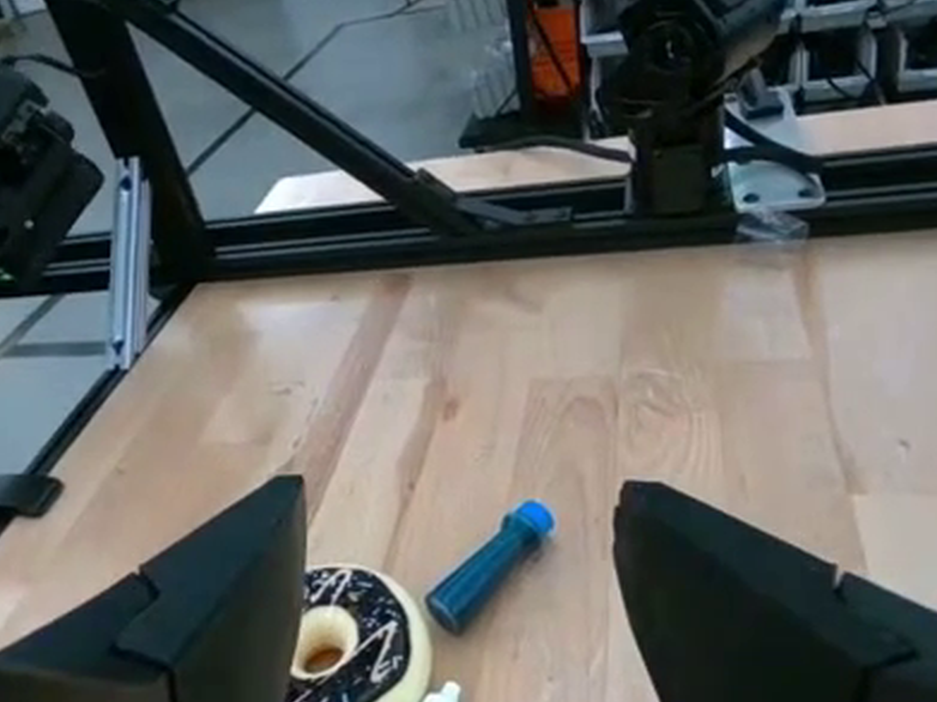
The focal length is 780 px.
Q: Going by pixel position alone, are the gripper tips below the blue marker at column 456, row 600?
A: No.
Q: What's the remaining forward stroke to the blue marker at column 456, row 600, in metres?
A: The blue marker at column 456, row 600 is 0.155m ahead.
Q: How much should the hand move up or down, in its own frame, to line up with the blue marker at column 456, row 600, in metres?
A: Move 0.133m down.
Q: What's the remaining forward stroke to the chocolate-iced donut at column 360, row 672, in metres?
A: The chocolate-iced donut at column 360, row 672 is 0.121m ahead.
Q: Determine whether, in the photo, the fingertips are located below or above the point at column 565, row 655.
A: In the photo, the fingertips are above the point at column 565, row 655.
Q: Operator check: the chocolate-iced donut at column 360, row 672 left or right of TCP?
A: Left!
